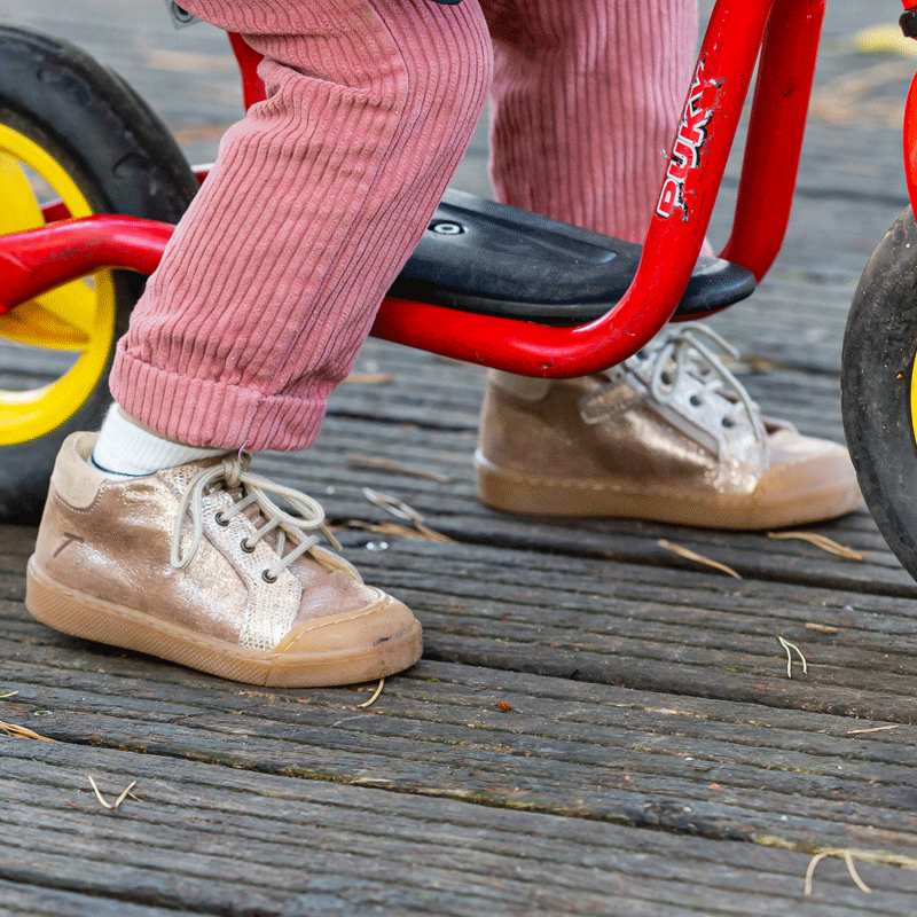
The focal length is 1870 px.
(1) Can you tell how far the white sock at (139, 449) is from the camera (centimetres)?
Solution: 73.6 cm.
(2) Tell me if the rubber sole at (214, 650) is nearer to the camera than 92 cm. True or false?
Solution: True.
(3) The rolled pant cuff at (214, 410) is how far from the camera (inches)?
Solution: 27.5 in.
